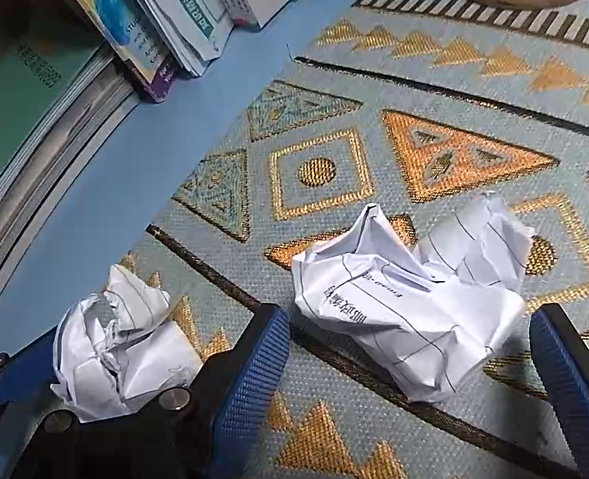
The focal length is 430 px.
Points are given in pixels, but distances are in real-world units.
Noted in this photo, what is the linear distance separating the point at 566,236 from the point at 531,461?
0.08 m

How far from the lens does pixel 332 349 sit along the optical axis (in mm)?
154

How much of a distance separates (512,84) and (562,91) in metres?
0.03

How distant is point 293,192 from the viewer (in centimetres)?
19.9

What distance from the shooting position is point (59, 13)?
34.5 centimetres

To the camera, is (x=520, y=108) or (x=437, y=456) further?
(x=520, y=108)

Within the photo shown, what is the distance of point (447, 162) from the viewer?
0.563 feet

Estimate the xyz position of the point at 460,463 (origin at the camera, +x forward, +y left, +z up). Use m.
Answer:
(0.116, -0.047, -0.072)

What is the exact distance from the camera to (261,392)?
0.11 metres

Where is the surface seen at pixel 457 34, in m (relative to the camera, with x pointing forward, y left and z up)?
(0.209, -0.087, 0.114)

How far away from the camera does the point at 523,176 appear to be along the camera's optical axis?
0.15m

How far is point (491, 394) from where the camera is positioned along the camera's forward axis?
0.12 m

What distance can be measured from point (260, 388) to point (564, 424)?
2.88 inches

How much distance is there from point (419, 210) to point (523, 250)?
54mm

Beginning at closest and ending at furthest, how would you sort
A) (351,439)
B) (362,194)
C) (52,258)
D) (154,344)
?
(351,439) → (154,344) → (362,194) → (52,258)

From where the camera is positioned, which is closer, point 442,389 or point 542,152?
point 442,389

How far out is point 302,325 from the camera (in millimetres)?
164

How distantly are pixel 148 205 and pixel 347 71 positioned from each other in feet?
0.45

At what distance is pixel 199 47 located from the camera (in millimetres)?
285

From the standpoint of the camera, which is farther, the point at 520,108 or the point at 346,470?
the point at 520,108

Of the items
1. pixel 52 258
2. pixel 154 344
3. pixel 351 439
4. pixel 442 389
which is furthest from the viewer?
pixel 52 258

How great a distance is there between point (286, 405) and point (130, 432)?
82 mm

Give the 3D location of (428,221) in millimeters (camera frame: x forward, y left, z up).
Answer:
(162, -52, 7)
